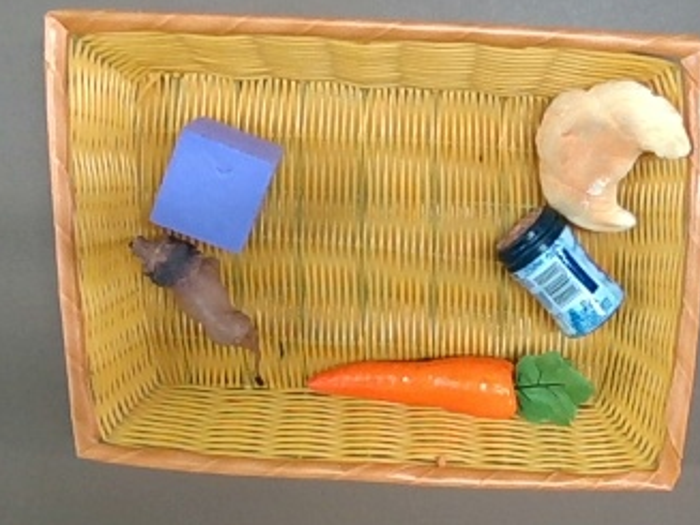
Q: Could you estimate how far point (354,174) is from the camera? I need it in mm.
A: 556 millimetres
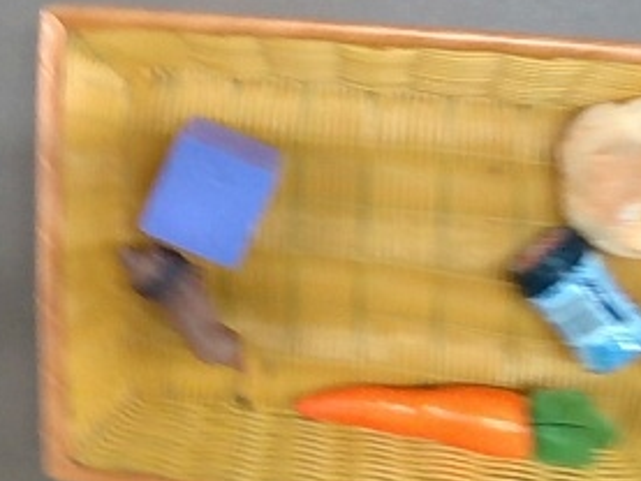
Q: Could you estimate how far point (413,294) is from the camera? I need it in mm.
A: 565 millimetres
